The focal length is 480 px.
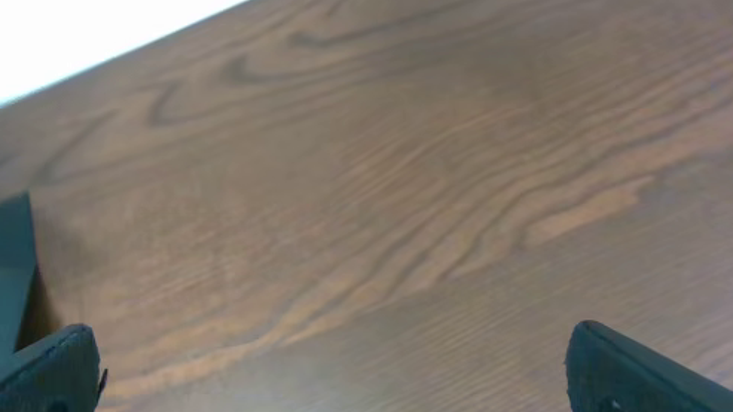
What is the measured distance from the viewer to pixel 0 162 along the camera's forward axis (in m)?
0.478

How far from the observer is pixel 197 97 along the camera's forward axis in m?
0.477

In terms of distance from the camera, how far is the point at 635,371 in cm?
7.6

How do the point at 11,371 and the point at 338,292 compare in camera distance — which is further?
the point at 338,292

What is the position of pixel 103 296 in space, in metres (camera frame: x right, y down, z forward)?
(-0.244, 0.085, 0.432)

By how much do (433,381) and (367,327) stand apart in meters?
0.065

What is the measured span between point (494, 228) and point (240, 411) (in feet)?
0.859

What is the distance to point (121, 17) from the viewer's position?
46.7 cm

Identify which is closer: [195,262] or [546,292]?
[546,292]

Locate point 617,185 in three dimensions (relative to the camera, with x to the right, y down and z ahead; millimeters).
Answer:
(210, -18, 423)

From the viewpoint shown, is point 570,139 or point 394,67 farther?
point 394,67

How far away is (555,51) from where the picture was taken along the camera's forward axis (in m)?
0.459

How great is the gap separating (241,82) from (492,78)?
246mm

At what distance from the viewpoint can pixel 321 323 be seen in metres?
0.411

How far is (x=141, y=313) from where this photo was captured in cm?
42.5

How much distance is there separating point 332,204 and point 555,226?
19.0 cm

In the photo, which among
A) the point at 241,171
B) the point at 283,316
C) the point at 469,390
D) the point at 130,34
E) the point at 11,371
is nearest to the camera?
the point at 11,371

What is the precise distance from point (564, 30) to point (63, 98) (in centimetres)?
51.9

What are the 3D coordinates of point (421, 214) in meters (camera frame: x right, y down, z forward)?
(0.047, 0.007, 0.429)

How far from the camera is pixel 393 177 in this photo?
43.9 cm

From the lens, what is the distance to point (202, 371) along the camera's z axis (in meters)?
0.408

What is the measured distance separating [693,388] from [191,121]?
1.548 ft

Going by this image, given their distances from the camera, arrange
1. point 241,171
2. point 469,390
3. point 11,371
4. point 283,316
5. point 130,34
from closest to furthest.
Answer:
point 11,371
point 469,390
point 283,316
point 241,171
point 130,34
